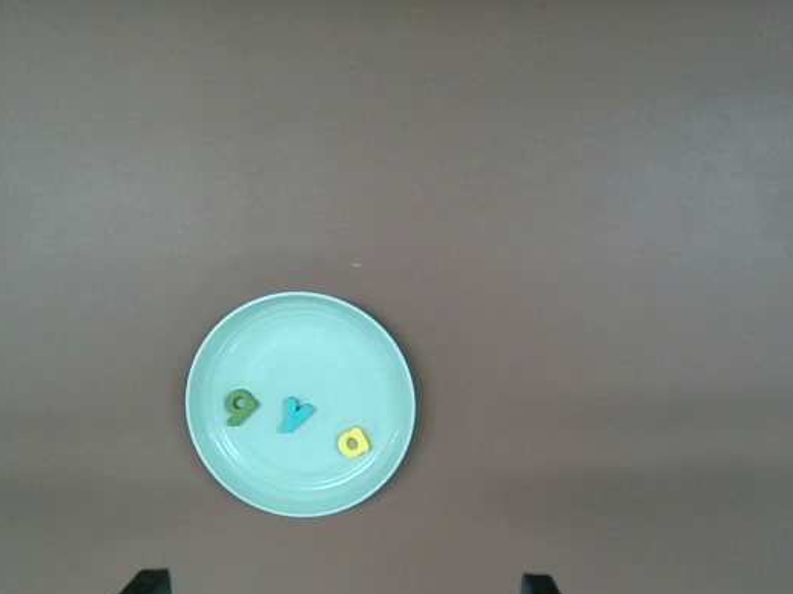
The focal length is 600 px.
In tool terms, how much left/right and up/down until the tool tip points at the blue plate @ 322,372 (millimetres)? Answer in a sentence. Pointing the fingers straight at the blue plate calls for a shift of 45 millimeters left and 16 millimeters up.
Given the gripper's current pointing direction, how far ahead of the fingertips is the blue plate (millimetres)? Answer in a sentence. Measured along the approach axis, the fingertips are short of the blue plate by 366 millimeters.
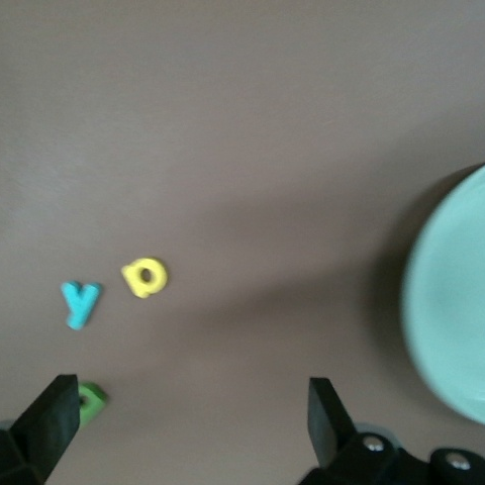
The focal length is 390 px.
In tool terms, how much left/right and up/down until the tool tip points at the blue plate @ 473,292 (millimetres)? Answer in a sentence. Pointing the fingers straight at the blue plate @ 473,292 calls for a shift of 187 millimeters right and 13 millimeters up.
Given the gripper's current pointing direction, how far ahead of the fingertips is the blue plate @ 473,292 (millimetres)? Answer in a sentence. Measured along the approach axis, the fingertips are short of the blue plate @ 473,292 by 108 millimeters.
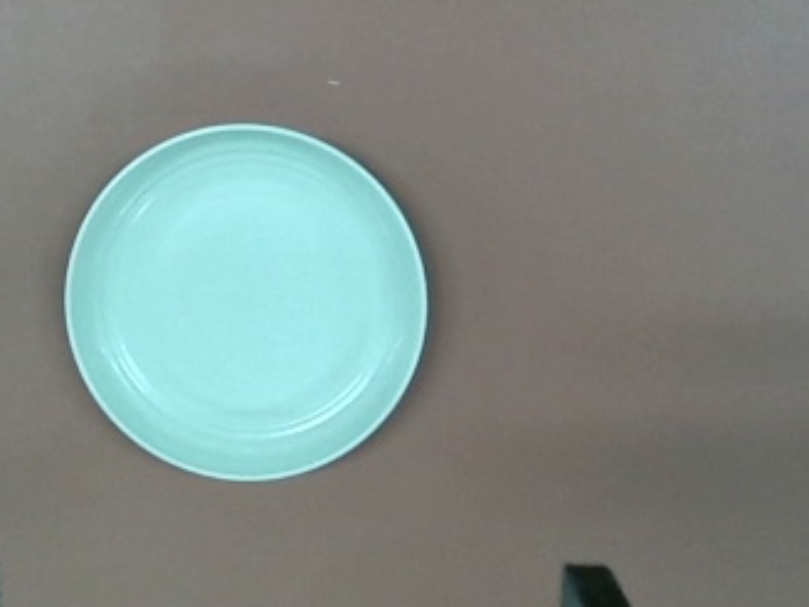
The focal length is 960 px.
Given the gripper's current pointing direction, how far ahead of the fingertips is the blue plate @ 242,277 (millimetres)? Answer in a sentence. Measured along the approach axis, the fingertips are short of the blue plate by 378 millimeters.
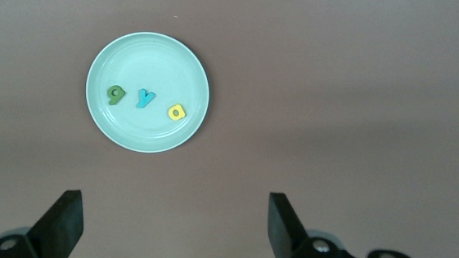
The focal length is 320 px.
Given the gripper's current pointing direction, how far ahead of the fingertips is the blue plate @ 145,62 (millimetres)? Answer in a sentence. Measured along the approach axis, the fingertips are short of the blue plate by 362 millimeters.
